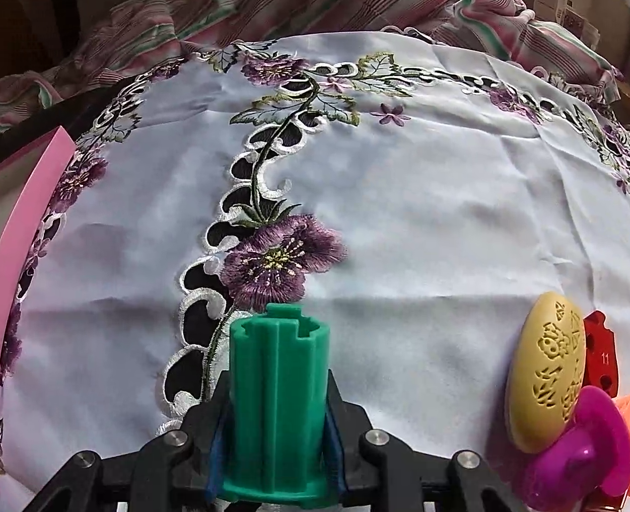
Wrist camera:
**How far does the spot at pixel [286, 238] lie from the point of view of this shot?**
roughly 155 millimeters

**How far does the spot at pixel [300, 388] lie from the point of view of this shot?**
roughly 75 millimeters

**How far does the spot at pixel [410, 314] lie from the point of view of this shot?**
roughly 132 millimeters

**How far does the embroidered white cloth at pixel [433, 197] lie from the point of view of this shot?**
roughly 168 millimeters

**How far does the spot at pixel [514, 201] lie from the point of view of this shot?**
roughly 169 millimeters

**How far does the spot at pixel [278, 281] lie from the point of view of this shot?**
roughly 141 millimeters

